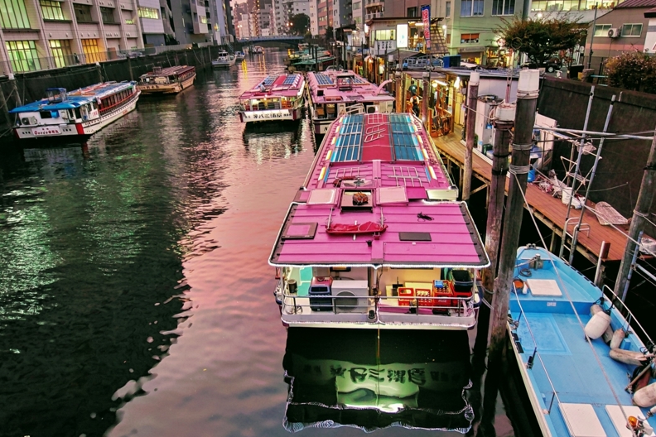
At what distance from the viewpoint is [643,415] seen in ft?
34.3

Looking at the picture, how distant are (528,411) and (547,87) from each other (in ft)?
75.0

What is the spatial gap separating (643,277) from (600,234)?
2407 millimetres

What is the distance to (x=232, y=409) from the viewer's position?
13.2m

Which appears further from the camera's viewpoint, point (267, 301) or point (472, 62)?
point (472, 62)

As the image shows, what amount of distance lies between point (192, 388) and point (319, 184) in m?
9.60

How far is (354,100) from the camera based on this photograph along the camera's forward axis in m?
42.8

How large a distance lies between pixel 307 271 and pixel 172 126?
4264 centimetres

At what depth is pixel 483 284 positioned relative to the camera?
16.8 m

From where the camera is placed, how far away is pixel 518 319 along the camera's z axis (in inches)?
551

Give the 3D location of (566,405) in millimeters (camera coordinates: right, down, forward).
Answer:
(5753, 4534, 10651)

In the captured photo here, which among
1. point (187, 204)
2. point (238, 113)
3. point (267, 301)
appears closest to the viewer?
point (267, 301)

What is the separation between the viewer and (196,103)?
69.3 m

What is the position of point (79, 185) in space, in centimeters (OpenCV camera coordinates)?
(-1843, -242, 3298)

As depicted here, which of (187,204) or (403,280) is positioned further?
(187,204)

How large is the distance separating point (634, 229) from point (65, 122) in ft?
159

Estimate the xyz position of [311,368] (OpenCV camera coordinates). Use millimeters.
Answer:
(-576, 5083, 14948)

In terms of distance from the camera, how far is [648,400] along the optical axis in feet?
34.4

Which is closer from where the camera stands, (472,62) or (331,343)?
(331,343)

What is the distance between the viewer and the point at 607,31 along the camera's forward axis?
136 feet

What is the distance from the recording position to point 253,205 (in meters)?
28.6

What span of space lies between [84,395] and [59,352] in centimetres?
276

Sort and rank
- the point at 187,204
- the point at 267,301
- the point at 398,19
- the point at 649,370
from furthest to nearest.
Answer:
the point at 398,19
the point at 187,204
the point at 267,301
the point at 649,370
